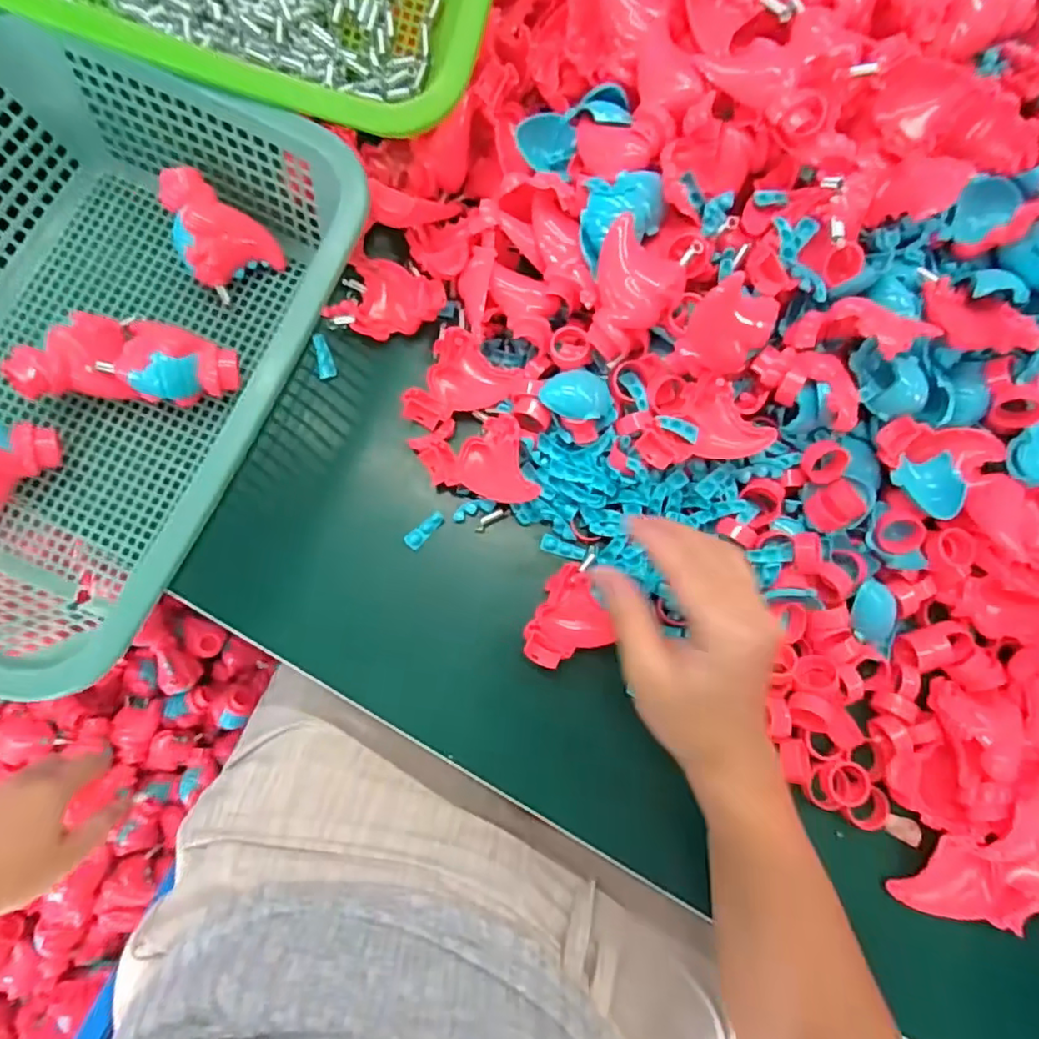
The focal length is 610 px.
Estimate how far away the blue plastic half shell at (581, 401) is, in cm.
38.8
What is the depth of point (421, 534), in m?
0.399
